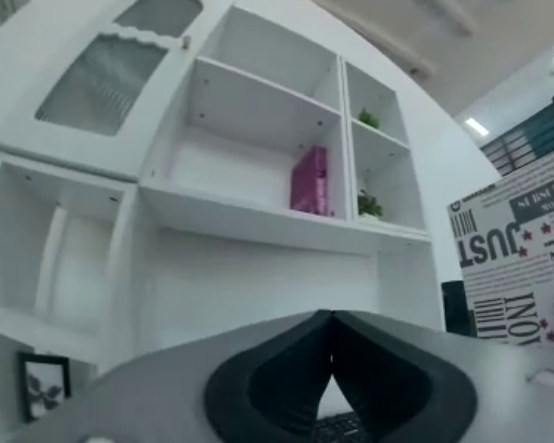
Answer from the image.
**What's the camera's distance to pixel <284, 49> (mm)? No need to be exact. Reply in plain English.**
Close to 655 mm.

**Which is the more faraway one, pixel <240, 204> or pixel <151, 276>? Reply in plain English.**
I'd go with pixel <151, 276>.

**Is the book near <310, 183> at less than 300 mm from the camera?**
no

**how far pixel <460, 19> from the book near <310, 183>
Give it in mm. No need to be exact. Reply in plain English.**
~5317 mm

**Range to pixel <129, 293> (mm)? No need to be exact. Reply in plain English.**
I'd estimate 355 mm.

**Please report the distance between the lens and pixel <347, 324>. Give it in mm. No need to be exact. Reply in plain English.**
About 91 mm from the camera.

